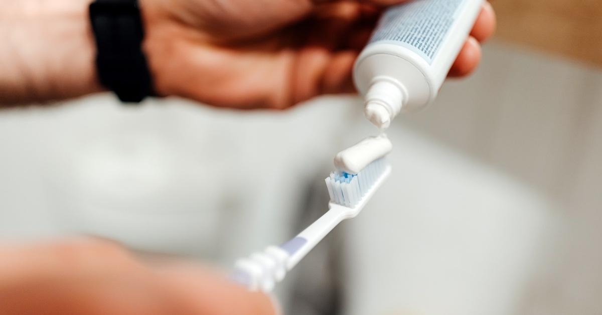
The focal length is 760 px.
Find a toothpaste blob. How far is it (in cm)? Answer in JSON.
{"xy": [363, 154], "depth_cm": 30.5}
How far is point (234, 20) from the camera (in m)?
0.401
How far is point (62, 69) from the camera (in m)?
0.423
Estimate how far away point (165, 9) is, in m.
0.417
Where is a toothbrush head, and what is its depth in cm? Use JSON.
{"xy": [357, 185], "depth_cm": 30.8}
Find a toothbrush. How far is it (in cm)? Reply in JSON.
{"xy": [307, 239], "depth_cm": 27.5}
